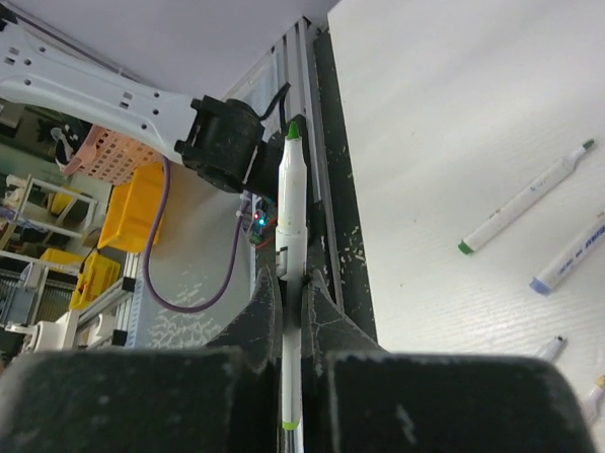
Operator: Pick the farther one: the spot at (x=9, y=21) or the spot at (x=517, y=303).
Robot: Of the spot at (x=9, y=21) and the spot at (x=517, y=303), the one with the larger depth is the spot at (x=9, y=21).
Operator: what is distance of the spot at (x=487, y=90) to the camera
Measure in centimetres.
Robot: Along the camera's viewing axis, the spot at (x=487, y=90) is 34.0 cm out.
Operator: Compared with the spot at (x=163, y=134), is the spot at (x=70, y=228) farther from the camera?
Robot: Yes.
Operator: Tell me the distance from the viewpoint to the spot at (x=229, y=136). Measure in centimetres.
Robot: The camera sees the spot at (x=229, y=136) at a depth of 39.9 cm.
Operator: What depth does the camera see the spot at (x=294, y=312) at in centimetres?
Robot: The estimated depth of the spot at (x=294, y=312) from the camera is 9.9 cm.
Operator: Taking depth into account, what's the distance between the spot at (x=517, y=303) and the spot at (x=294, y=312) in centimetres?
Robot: In the real scene, the spot at (x=517, y=303) and the spot at (x=294, y=312) are separated by 22.7 cm, point to point.
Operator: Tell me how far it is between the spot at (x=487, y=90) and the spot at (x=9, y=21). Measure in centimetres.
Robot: The distance separating the spot at (x=487, y=90) and the spot at (x=9, y=21) is roughly 43.4 cm.
